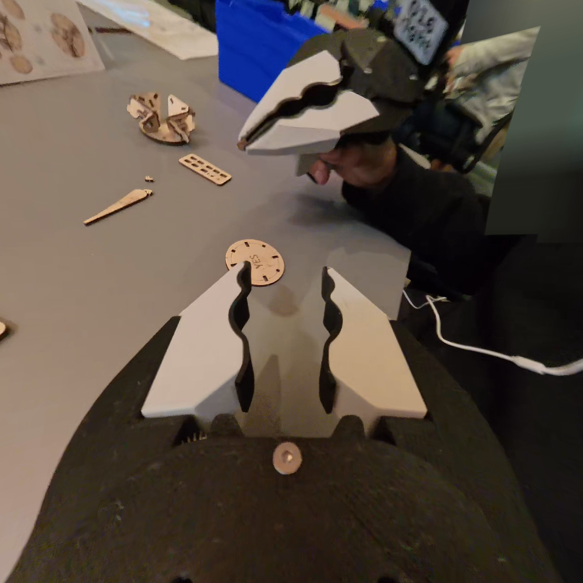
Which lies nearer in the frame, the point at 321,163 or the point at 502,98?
the point at 321,163

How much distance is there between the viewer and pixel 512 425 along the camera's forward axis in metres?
0.15

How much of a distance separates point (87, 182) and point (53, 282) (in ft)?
0.35

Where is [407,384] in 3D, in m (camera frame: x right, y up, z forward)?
(0.033, -0.026, 0.069)

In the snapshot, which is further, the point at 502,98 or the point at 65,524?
the point at 502,98

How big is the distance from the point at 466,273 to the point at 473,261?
15mm

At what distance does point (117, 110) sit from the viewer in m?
0.29

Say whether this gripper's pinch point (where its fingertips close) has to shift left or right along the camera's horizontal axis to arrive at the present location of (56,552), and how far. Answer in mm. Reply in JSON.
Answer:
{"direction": "left", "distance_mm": 40}

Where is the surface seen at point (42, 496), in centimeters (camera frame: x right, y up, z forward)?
(-10.9, -9.0, 10.7)

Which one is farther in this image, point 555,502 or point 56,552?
point 555,502

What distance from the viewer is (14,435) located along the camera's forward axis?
115 millimetres

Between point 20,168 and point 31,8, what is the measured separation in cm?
20.7

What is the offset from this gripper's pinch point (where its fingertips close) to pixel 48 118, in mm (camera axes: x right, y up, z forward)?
(-240, 156, 89)

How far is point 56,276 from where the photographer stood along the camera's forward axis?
16.1 centimetres

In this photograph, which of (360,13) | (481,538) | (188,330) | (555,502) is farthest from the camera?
(360,13)

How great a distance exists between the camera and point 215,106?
1.216 ft

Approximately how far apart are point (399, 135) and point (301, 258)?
5.646ft

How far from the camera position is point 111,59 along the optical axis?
34.8 cm

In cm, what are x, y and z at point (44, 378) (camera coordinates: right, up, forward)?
(-13.2, -4.6, 13.0)

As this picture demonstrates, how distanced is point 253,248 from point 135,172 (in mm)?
139

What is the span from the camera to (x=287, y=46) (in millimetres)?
347

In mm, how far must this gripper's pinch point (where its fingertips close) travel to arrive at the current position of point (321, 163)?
136

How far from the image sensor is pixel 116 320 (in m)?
0.16

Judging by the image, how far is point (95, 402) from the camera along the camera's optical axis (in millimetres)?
64

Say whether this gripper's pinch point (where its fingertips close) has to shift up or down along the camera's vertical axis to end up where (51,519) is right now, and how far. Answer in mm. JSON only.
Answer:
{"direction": "down", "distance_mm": 56}

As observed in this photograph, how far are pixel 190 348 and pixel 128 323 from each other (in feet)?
0.35

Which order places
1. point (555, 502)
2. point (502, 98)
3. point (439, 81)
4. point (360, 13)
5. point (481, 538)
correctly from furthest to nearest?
point (360, 13), point (502, 98), point (439, 81), point (555, 502), point (481, 538)
